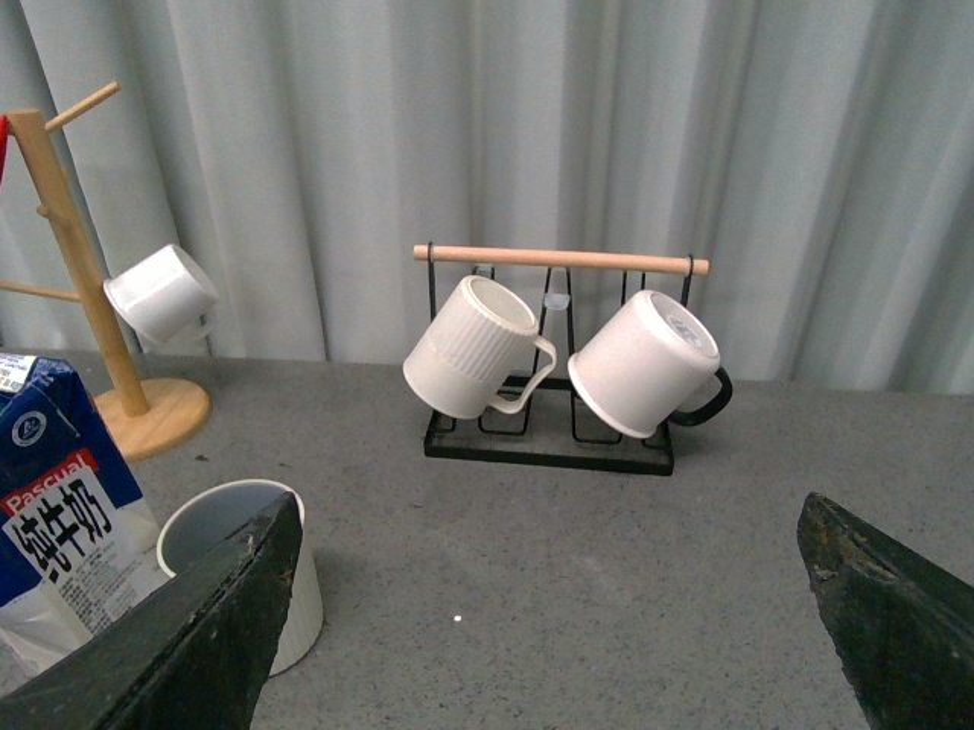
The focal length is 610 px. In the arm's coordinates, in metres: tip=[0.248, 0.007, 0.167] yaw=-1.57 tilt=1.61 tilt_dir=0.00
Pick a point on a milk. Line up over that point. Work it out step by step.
Milk: at (61, 525)
Where the gripper would land: below the picture
Gap right in the picture ≈ -0.216 m
Gap up in the picture ≈ 0.142 m
Picture right, in the arm's axes = (cos(yaw), sin(yaw)) = (cos(-1.57), sin(-1.57)) = (0.001, -1.000)
Picture up, in the arm's axes = (-sin(yaw), cos(yaw)) = (1.000, 0.001)
Move = gap right * picture right + gap up * picture up = -0.216 * (0.001, -1.000) + 0.142 * (1.000, 0.001) = (0.142, 0.216) m
Target = tip + move = (0.248, 0.007) + (0.142, 0.216) = (0.390, 0.223) m
Length of the move = sqrt(0.142^2 + 0.216^2) = 0.258 m
Lined up to begin with (within 0.02 m)? 0.258 >= 0.02, so no
